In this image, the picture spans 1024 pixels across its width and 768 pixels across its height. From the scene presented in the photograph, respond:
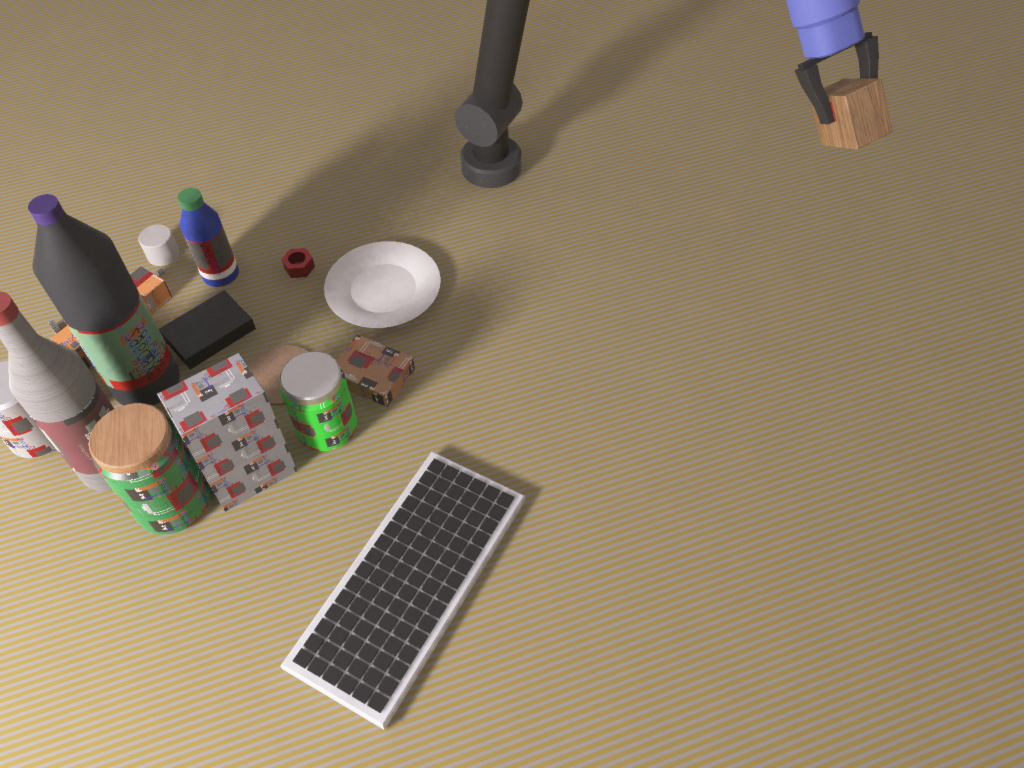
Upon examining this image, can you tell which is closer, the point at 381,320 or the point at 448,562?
the point at 448,562

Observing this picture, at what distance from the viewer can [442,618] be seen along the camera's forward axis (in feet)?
3.230

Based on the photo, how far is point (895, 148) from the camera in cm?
143.9

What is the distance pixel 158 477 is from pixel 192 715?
0.249 m

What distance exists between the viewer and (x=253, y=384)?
3.216 feet

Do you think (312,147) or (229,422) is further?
(312,147)

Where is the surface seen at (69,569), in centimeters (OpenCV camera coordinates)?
(-50.5, 21.2, 104.1)

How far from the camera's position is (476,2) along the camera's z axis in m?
1.700

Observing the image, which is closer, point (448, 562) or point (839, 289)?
point (448, 562)

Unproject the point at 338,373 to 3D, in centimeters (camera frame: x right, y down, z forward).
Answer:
(-20.1, -1.2, 105.7)

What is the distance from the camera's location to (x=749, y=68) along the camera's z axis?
1567mm

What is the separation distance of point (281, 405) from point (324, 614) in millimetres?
301

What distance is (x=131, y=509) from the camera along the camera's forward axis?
40.05 inches

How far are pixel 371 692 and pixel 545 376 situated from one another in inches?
17.87

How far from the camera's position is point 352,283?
1.286m

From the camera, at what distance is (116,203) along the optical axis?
139.7cm

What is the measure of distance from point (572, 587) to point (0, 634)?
2.064ft
